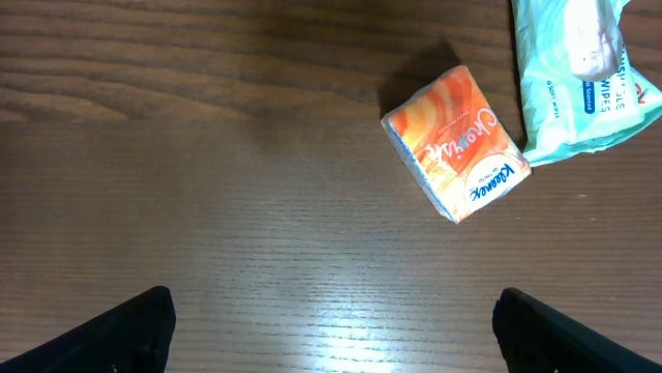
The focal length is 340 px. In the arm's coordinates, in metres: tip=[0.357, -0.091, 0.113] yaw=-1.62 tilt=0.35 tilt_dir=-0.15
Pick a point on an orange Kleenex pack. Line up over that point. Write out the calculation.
Orange Kleenex pack: pixel (468, 165)
Going straight down, the gripper lands at: (324, 219)
Offset right in the picture ≈ 0.076 m
Offset up in the picture ≈ 0.038 m
Picture right, in the arm's axes = (cos(yaw), sin(yaw)) = (cos(-1.62), sin(-1.62)) = (-0.049, -0.999)
Picture up, in the arm's axes = (-sin(yaw), cos(yaw)) = (0.999, -0.049)
Move = offset right × picture right + offset up × picture up = 0.076 × (-0.049, -0.999) + 0.038 × (0.999, -0.049) = (0.034, -0.078) m
New position = tip + move = (0.357, -0.091) + (0.034, -0.078) = (0.391, -0.169) m
Distance to move = √(0.034² + (-0.078)²) = 0.085 m
Lined up already (within 0.02 m)? 0.085 ≥ 0.02, so no
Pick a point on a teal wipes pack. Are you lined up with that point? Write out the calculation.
Teal wipes pack: pixel (584, 115)
Going straight down, the gripper lands at: (324, 219)
Offset right in the picture ≈ 0.139 m
Offset up in the picture ≈ 0.066 m
Picture right, in the arm's axes = (cos(yaw), sin(yaw)) = (cos(-1.62), sin(-1.62)) = (-0.049, -0.999)
Picture up, in the arm's axes = (-sin(yaw), cos(yaw)) = (0.999, -0.049)
Move = offset right × picture right + offset up × picture up = 0.139 × (-0.049, -0.999) + 0.066 × (0.999, -0.049) = (0.059, -0.142) m
New position = tip + move = (0.357, -0.091) + (0.059, -0.142) = (0.416, -0.233) m
Distance to move = √(0.059² + (-0.142)²) = 0.154 m
Lined up (within 0.02 m)? 0.154 ≥ 0.02, so no
